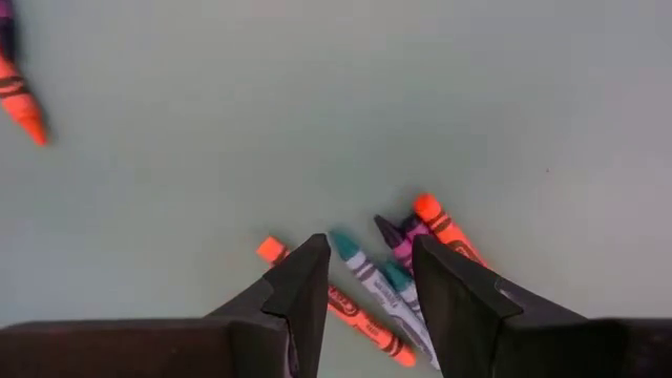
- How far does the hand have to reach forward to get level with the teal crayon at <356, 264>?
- 0.6 in
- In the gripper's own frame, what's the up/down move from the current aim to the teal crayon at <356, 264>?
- down: 0.6 in
